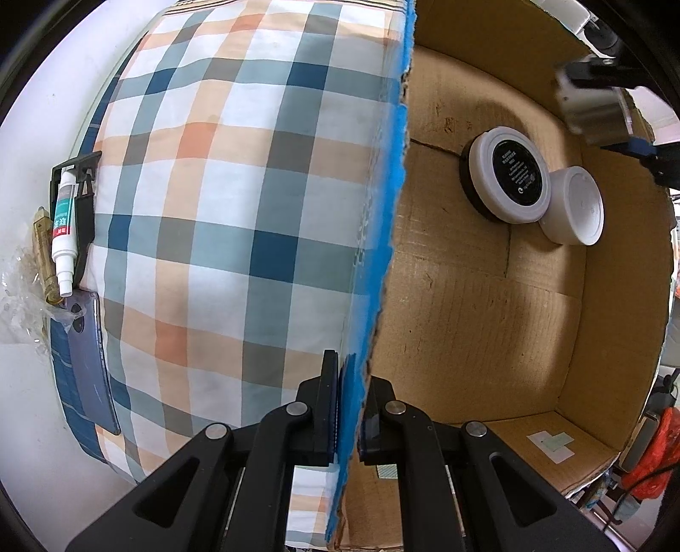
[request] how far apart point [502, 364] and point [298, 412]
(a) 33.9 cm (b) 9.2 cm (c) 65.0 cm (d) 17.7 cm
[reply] d
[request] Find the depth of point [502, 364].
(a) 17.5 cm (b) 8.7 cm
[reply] a
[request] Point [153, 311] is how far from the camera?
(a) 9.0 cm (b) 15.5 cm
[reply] b
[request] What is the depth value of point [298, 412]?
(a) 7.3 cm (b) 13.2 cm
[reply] a
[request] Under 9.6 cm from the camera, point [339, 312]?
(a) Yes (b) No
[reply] b
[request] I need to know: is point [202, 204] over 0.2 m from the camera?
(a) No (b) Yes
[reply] a
